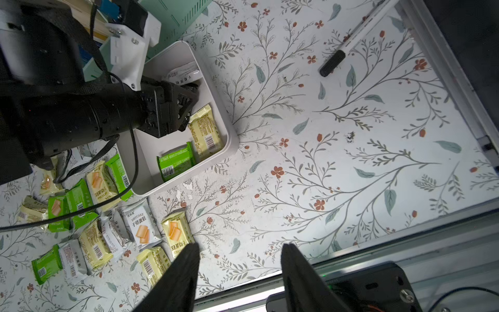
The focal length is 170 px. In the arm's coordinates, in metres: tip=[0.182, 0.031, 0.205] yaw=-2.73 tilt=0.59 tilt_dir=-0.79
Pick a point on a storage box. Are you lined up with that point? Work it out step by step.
Storage box: at (231, 140)
Spot straight below the gripper: (271, 196)
Offset right in the picture ≈ -0.055 m
Offset up in the picture ≈ 0.082 m
Picture right, in the arm's axes = (cos(yaw), sin(yaw)) = (cos(-2.73), sin(-2.73)) = (-0.916, -0.400)
Picture up, in the arm's axes = (-sin(yaw), cos(yaw)) = (0.400, -0.916)
Move = offset right * picture right + offset up * picture up = -0.055 * (-0.916, -0.400) + 0.082 * (0.400, -0.916) = (0.083, -0.053) m
New position = tip + move = (0.182, 0.031) + (0.083, -0.053) = (0.265, -0.022) m
Distance to move = sqrt(0.083^2 + (-0.053)^2) = 0.098 m
Lined up (within 0.02 m)? 0.098 >= 0.02, so no
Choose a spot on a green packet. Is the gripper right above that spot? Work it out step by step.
Green packet: at (175, 161)
Spot straight below the gripper: (271, 196)
Offset right in the picture ≈ -0.167 m
Offset up in the picture ≈ 0.053 m
Picture right, in the arm's axes = (cos(yaw), sin(yaw)) = (cos(-2.73), sin(-2.73)) = (-0.916, -0.400)
Picture up, in the arm's axes = (-sin(yaw), cos(yaw)) = (0.400, -0.916)
Move = offset right * picture right + offset up * picture up = -0.167 * (-0.916, -0.400) + 0.053 * (0.400, -0.916) = (0.174, 0.018) m
New position = tip + move = (0.182, 0.031) + (0.174, 0.018) = (0.356, 0.049) m
Distance to move = sqrt(0.174^2 + 0.018^2) = 0.175 m
Lined up (within 0.02 m)? 0.175 >= 0.02, so no
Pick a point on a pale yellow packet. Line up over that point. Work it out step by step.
Pale yellow packet: at (205, 132)
Spot straight below the gripper: (271, 196)
Offset right in the picture ≈ -0.111 m
Offset up in the picture ≈ 0.100 m
Picture right, in the arm's axes = (cos(yaw), sin(yaw)) = (cos(-2.73), sin(-2.73)) = (-0.916, -0.400)
Picture up, in the arm's axes = (-sin(yaw), cos(yaw)) = (0.400, -0.916)
Move = offset right * picture right + offset up * picture up = -0.111 * (-0.916, -0.400) + 0.100 * (0.400, -0.916) = (0.142, -0.047) m
New position = tip + move = (0.182, 0.031) + (0.142, -0.047) = (0.324, -0.016) m
Distance to move = sqrt(0.142^2 + (-0.047)^2) = 0.150 m
Lined up already (within 0.02 m)? 0.150 >= 0.02, so no
